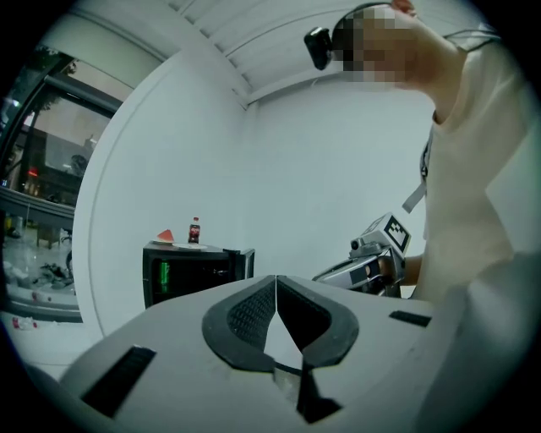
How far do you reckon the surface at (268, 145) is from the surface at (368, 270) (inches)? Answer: 45.9 inches
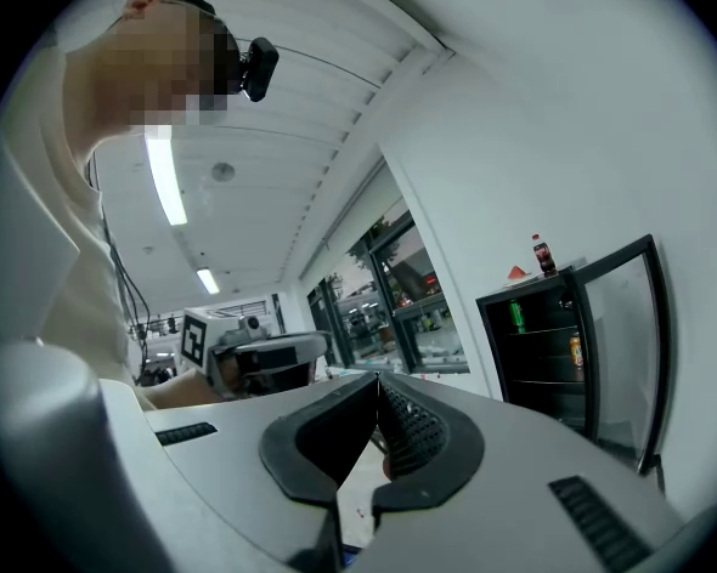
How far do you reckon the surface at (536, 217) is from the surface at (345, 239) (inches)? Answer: 85.3 inches
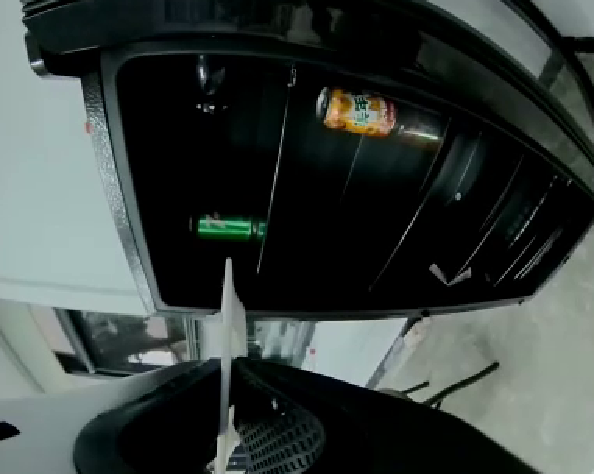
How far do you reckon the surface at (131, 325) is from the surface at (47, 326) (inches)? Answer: 23.5 inches
